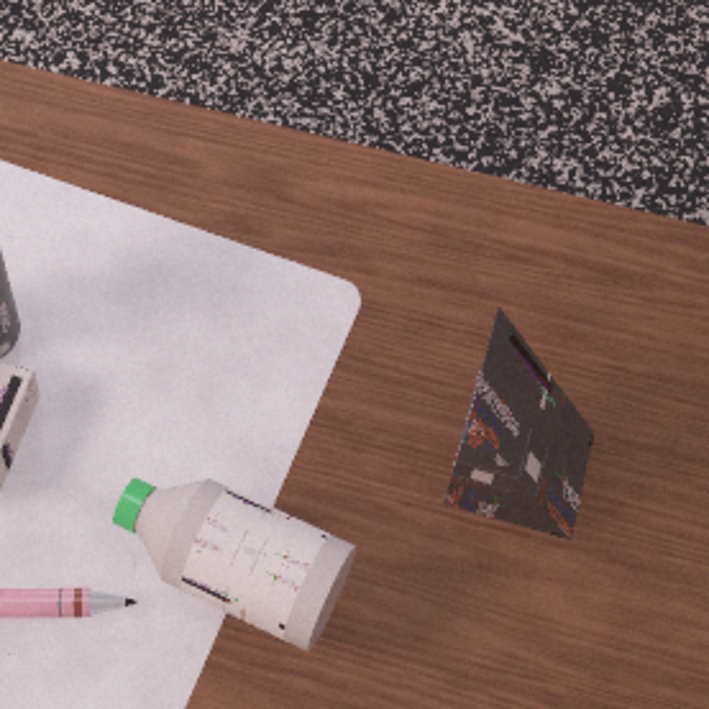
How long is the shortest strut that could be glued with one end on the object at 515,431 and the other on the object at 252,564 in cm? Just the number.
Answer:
7
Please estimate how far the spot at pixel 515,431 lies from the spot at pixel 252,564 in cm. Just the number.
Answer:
17
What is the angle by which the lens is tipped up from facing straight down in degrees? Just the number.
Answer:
29
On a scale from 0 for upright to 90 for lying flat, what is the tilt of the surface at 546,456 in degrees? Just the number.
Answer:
34
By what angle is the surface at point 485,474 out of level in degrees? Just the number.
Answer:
90
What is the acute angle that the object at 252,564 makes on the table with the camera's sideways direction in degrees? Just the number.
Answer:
25
